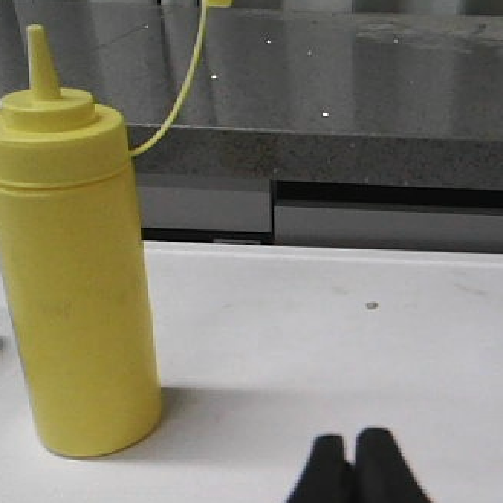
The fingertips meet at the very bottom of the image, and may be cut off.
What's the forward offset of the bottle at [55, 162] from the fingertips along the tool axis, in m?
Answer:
0.20
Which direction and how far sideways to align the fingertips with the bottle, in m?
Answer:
0.12 left
